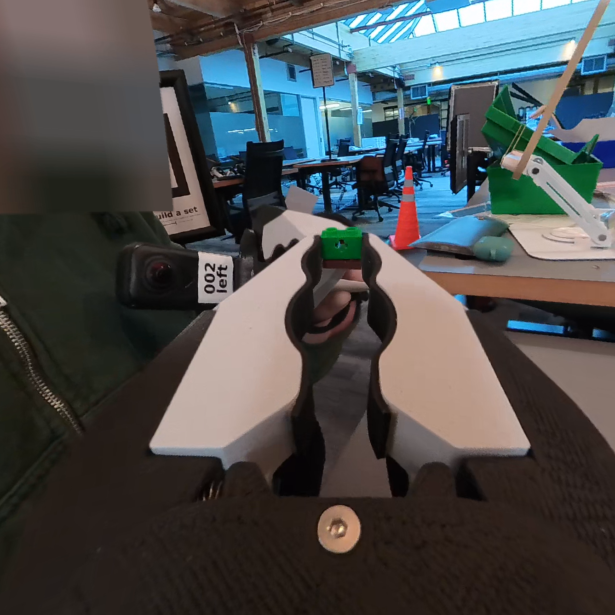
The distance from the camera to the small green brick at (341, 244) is 14.3 centimeters.
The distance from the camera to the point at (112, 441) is 7.2 centimeters.
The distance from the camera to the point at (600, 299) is 41.0 centimeters.
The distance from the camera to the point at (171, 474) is 6.6 centimeters.
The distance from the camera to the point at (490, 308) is 53.3 centimeters.
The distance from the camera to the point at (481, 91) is 158.1 centimeters.
